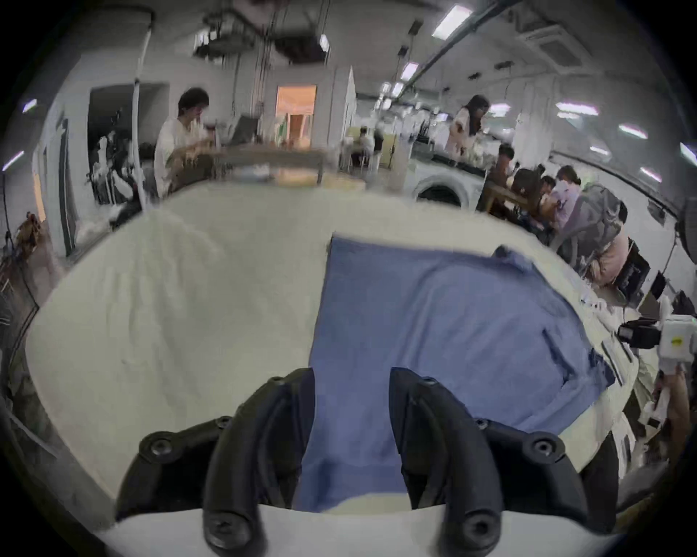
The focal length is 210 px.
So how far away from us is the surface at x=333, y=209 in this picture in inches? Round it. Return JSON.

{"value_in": 25}

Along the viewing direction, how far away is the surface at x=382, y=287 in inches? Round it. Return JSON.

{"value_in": 13}

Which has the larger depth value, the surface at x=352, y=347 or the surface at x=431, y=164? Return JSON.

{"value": "surface at x=431, y=164"}

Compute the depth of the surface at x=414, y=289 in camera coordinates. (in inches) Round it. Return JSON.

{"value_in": 14}

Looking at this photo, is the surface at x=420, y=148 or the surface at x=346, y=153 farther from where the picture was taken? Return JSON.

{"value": "surface at x=346, y=153"}

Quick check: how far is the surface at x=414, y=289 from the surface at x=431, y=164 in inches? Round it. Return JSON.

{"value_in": 45}

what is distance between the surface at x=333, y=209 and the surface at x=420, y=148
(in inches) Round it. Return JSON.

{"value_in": 35}

